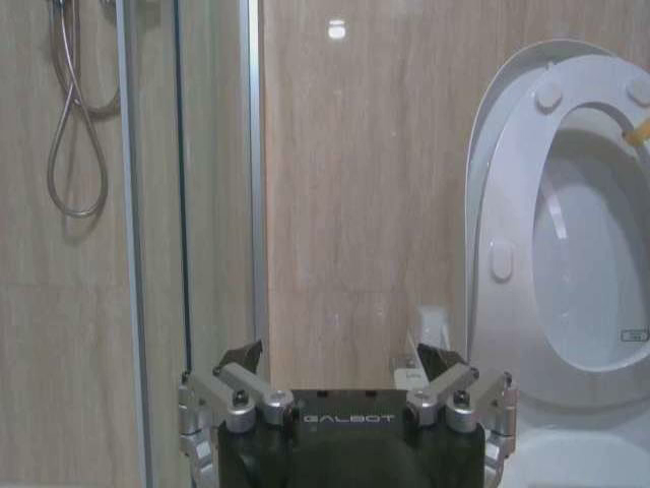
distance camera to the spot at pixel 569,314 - 57 centimetres.
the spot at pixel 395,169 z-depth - 84 centimetres.
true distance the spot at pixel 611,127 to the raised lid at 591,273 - 19 centimetres.
